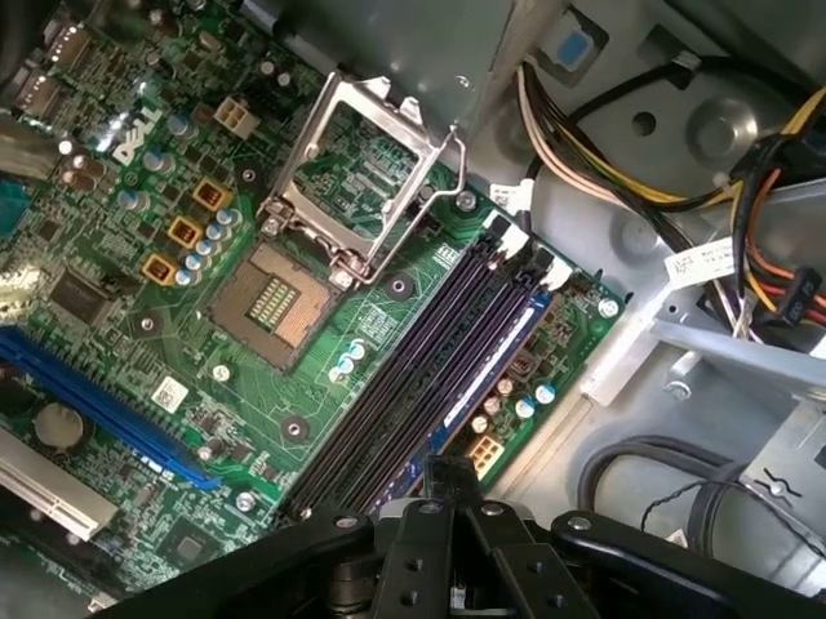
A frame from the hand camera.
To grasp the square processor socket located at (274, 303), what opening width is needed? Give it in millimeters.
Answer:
About 40 mm.
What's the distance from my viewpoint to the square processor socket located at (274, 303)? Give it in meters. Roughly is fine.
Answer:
About 0.21 m.
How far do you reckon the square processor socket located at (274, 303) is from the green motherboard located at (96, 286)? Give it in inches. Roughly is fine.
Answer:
About 3 in.
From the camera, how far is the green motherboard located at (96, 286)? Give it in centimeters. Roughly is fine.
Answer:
About 21 cm.
